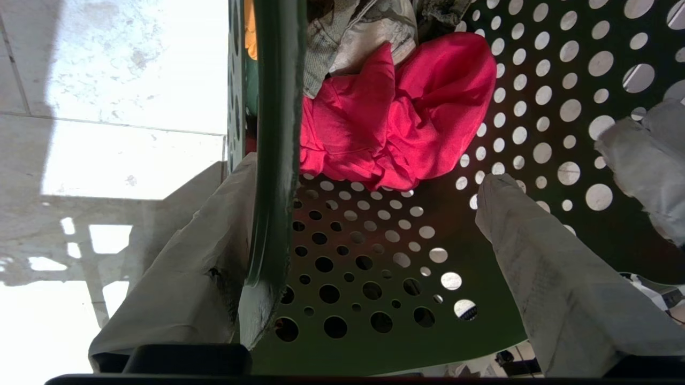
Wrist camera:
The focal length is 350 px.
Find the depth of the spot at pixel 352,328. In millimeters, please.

266 mm

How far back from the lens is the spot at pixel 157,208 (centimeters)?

50.3 cm

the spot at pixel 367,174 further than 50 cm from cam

no

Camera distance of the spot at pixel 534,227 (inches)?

3.9 in

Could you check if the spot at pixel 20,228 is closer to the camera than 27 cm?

no

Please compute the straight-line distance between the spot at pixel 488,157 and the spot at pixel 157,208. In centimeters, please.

44.4 cm

